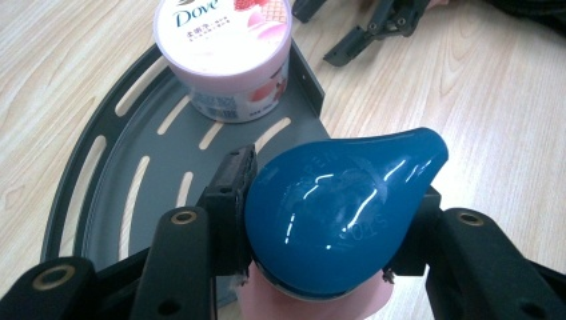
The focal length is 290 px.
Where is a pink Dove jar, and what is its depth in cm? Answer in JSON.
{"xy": [223, 38], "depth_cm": 19.5}
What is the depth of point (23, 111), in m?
0.26
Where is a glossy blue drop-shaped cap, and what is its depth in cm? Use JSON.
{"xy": [337, 192], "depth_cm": 7.5}
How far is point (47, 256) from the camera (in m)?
0.18
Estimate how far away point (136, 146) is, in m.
0.25
